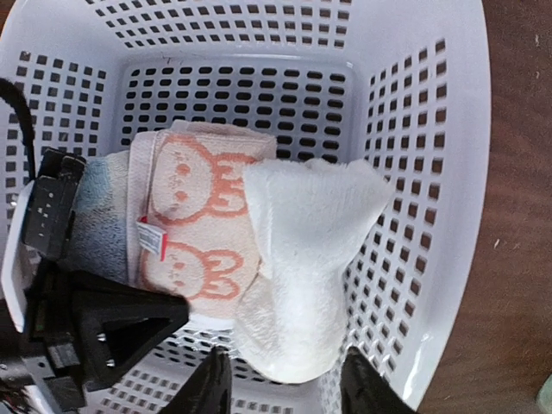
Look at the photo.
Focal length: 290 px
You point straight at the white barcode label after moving 74 mm left and 9 mm up.
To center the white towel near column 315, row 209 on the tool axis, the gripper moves 13 mm right and 34 mm up.
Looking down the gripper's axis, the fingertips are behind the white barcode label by 70 mm.
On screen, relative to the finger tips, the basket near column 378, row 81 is higher.
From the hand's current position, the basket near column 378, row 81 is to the right.
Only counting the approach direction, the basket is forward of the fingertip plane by 108 mm.
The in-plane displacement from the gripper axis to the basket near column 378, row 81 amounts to 55 mm right and 91 mm up.
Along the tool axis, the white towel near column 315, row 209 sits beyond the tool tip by 54 mm.
